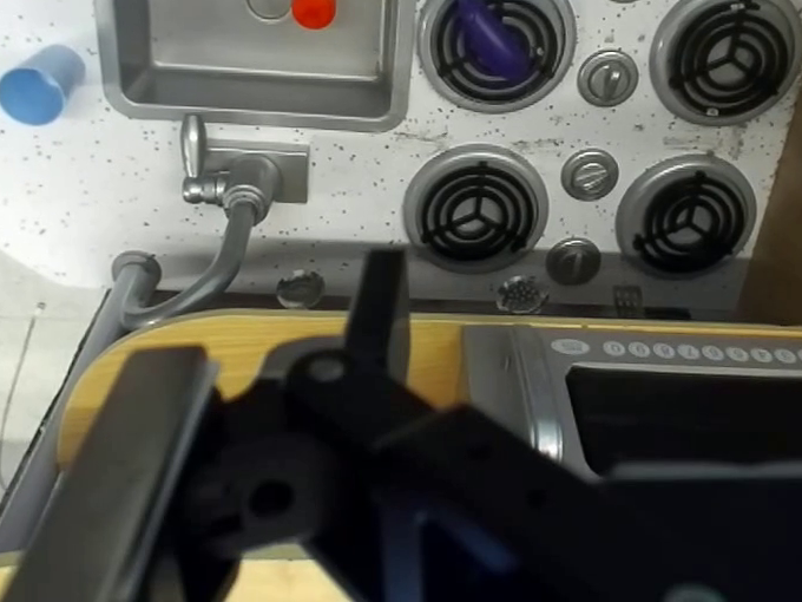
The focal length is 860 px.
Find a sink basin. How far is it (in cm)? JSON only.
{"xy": [212, 54], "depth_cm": 76.8}
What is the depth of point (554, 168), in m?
0.772
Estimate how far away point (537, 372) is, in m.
0.498
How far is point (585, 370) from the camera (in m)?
0.515
